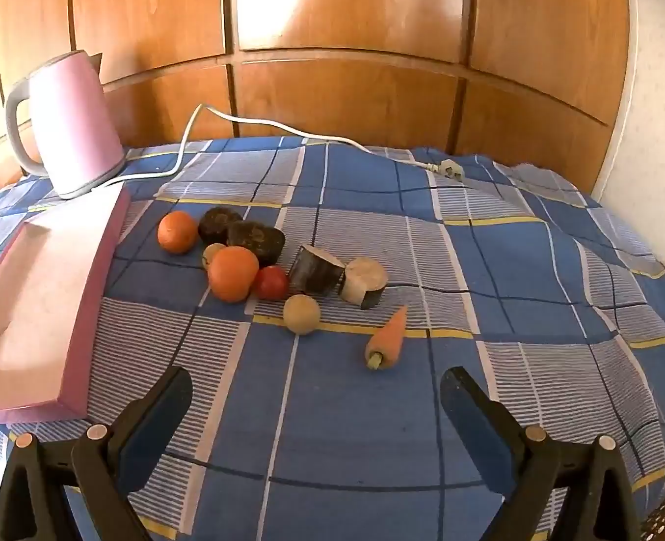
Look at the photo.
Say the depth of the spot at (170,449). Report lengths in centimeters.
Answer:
about 12.6 centimeters
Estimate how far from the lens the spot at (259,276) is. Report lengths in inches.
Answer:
about 8.3 inches
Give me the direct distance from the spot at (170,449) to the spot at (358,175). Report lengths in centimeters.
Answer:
about 34.6 centimeters
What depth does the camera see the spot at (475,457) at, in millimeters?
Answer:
about 71 millimeters
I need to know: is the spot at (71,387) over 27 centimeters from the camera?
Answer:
no
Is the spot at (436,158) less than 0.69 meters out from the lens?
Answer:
yes
